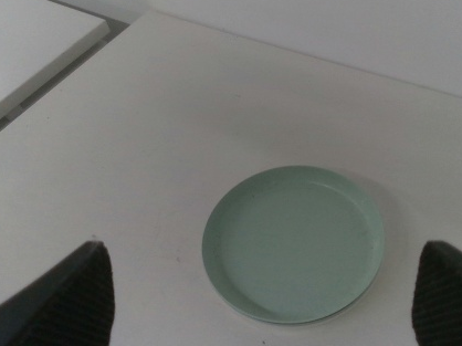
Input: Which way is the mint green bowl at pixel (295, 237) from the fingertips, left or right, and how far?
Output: About 55mm to the right.
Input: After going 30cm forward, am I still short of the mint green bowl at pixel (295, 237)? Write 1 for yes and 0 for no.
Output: 1
